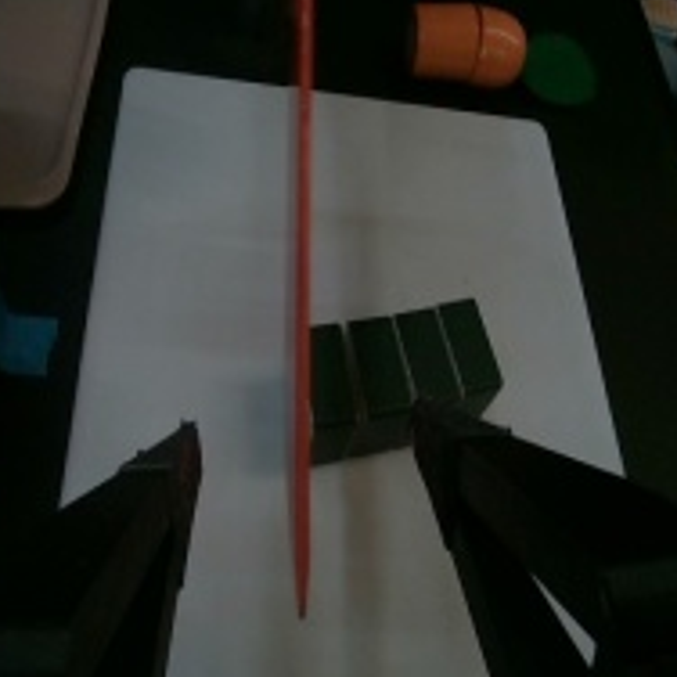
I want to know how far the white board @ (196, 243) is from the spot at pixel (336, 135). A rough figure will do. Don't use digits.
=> twelve centimetres
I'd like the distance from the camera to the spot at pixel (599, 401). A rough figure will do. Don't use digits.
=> thirty-four centimetres
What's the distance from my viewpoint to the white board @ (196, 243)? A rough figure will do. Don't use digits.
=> thirty-three centimetres
